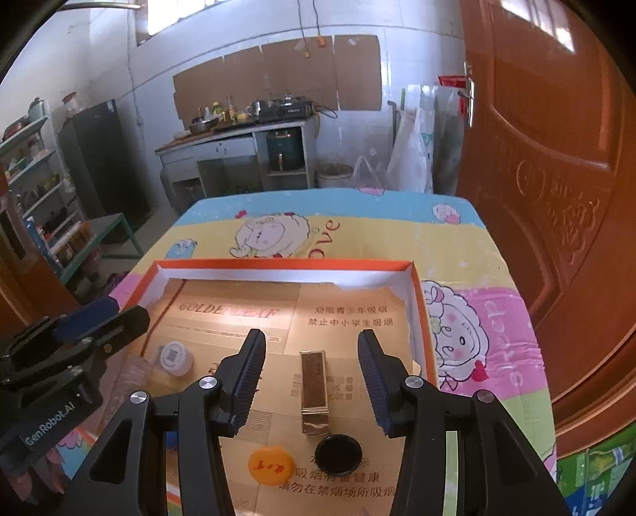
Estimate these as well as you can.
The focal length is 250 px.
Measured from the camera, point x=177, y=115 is 66.7 inches away.
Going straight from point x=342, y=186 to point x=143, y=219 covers 85.8 inches.
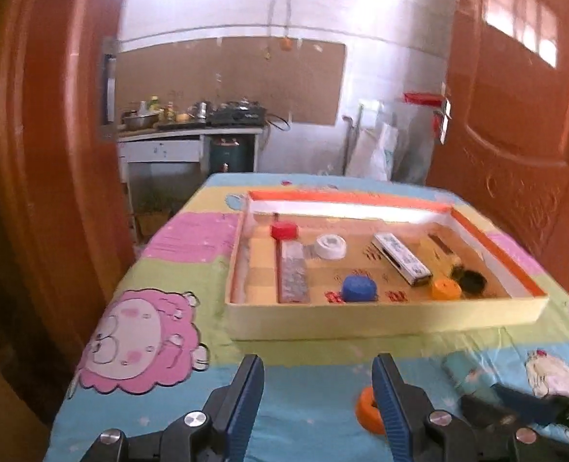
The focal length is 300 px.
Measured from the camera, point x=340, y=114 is 80.8 inches away.
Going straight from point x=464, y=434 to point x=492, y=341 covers 7.6 inches.
